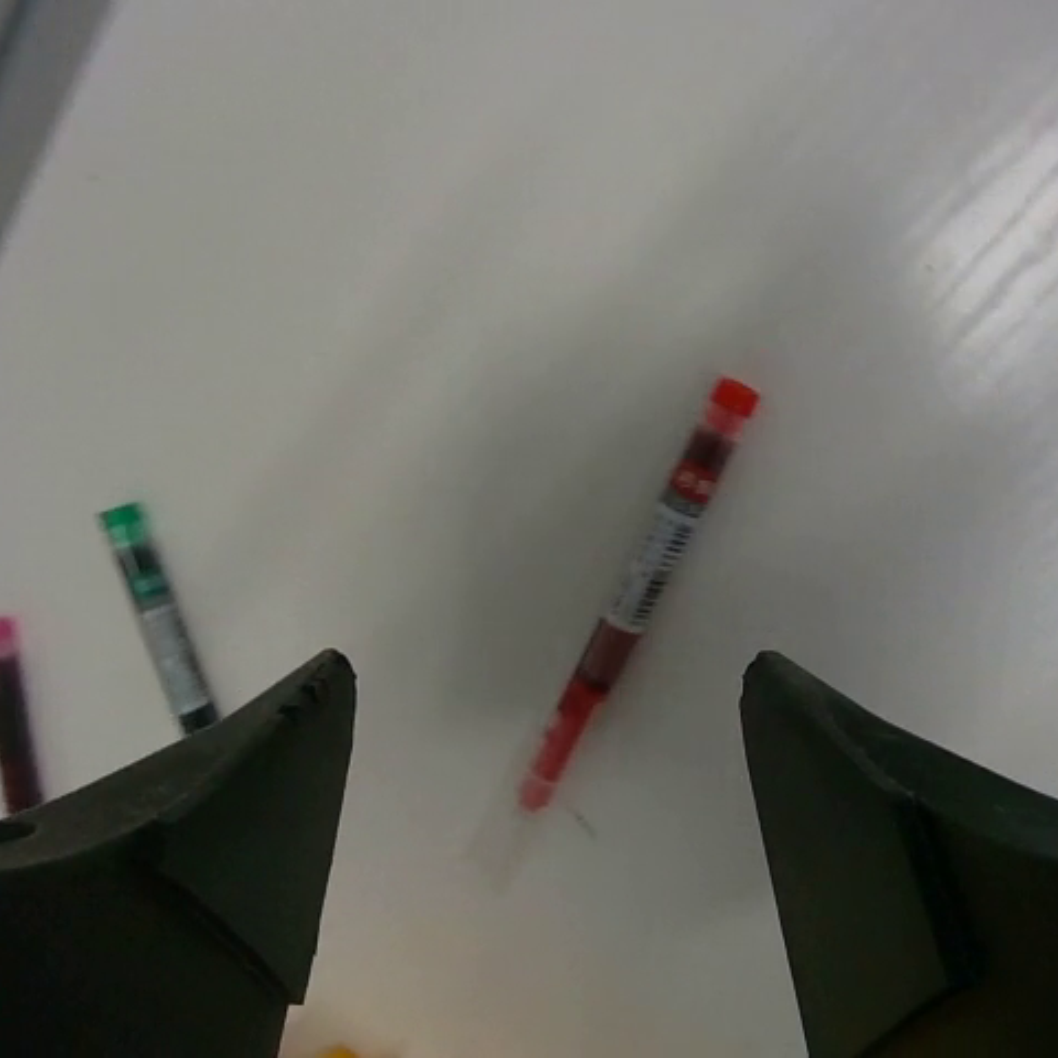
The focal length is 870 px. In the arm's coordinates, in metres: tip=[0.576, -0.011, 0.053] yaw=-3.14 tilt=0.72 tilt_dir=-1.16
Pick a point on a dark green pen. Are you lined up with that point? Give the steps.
Dark green pen: at (124, 523)
Spot straight below the gripper: (624, 598)
Gap right in the image ~ -0.138 m
Gap up in the image ~ 0.011 m
Image right, in the arm's axes = (cos(yaw), sin(yaw)) = (cos(-3.14), sin(-3.14)) = (-1.000, -0.002)
Image up, in the arm's axes = (-sin(yaw), cos(yaw)) = (0.002, -1.000)
Move = gap right * image right + gap up * image up = -0.138 * (-1.000, -0.002) + 0.011 * (0.002, -1.000) = (0.138, -0.011) m
Goal = tip + move = (0.576, -0.011) + (0.138, -0.011) = (0.714, -0.022) m
Length of the move = sqrt(0.138**2 + (-0.011)**2) = 0.138 m
Lined up (within 0.02 m)? 0.138 >= 0.02, so no
